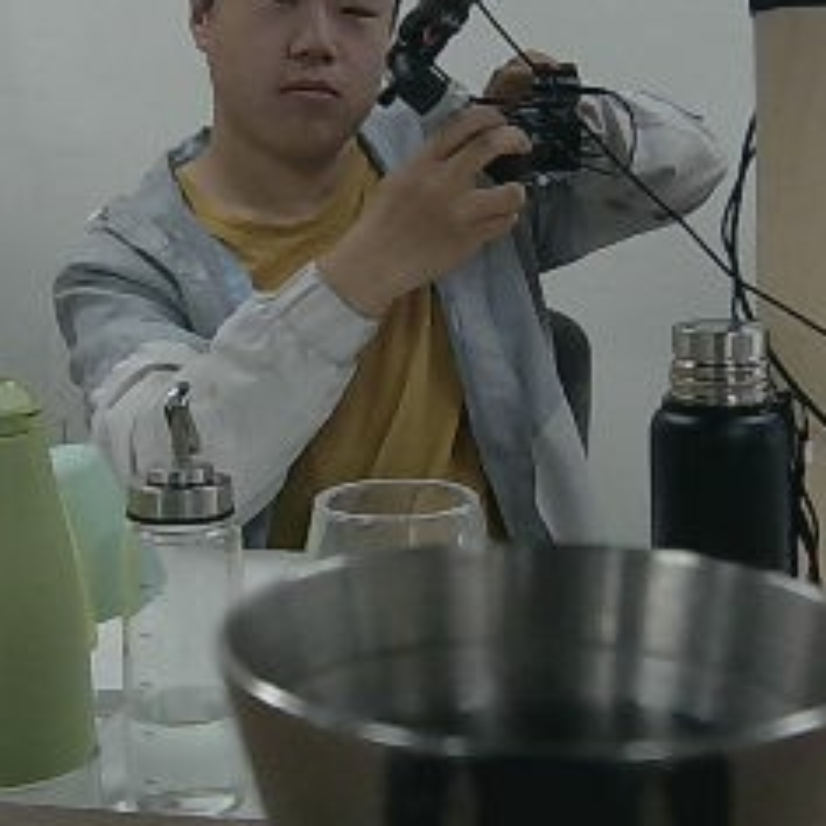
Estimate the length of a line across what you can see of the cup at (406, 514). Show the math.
Physical span ≈ 6.4 cm
Endpoints: (310, 522), (481, 509)
Span in pixels = √((481 − 310)² + (522 − 509)²) = 171 px
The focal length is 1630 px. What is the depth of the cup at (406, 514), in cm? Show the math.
Depth = focal length × physical span / span in pixels = 1630 × 6.4 / 171 = 61.0 cm
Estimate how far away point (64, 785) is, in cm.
63.2
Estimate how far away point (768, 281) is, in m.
1.075
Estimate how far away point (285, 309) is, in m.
1.229
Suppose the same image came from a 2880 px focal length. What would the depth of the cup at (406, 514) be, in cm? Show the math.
Depth = focal length × physical span / span in pixels = 2880 × 6.4 / 171 = 107.8 cm
